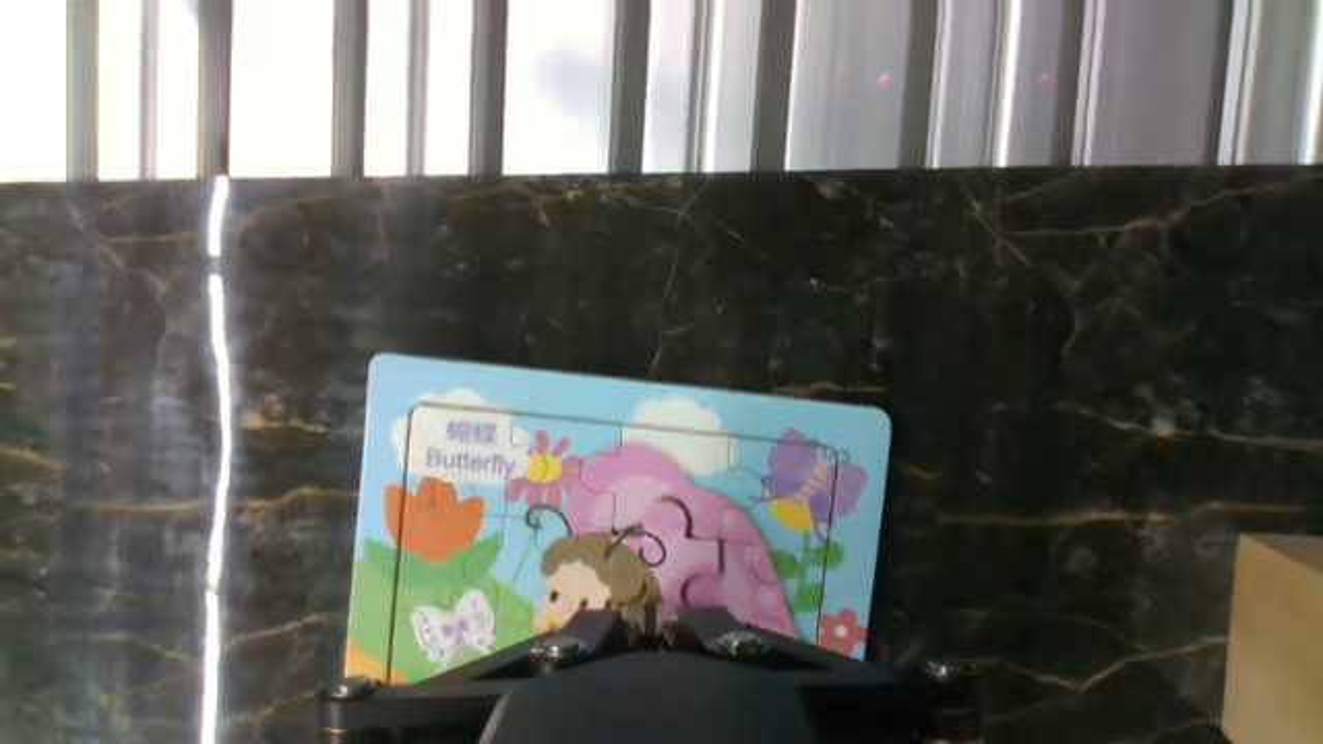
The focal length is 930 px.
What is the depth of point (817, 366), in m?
0.261
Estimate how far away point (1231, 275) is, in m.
0.252
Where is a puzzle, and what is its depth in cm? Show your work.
Position in the image: (571, 492)
Opposite edges: (360, 516), (873, 564)
Apparent size = √((873 − 360)² + (564 − 516)²) = 515 px
Physical size ≈ 14.7 cm
Depth = focal length × physical size / apparent size = 930 × 14.7 / 515 = 26.5 cm
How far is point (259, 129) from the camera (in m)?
0.267
